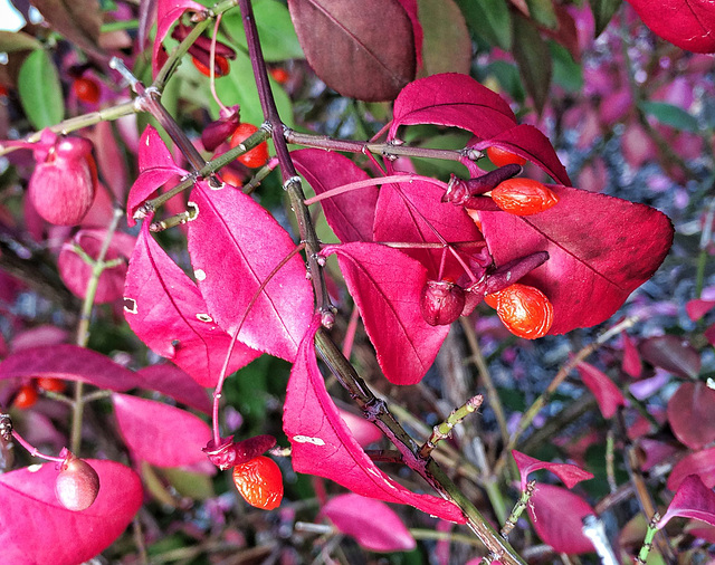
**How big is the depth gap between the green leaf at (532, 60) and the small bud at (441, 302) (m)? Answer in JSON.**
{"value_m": 0.072}

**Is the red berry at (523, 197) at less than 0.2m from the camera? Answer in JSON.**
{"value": true}

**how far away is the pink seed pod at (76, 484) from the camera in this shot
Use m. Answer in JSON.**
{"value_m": 0.133}

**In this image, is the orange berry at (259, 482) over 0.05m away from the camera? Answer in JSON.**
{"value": true}

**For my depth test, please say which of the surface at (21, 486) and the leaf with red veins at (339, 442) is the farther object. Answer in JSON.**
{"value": "surface at (21, 486)"}

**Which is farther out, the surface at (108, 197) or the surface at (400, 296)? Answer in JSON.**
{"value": "surface at (108, 197)"}

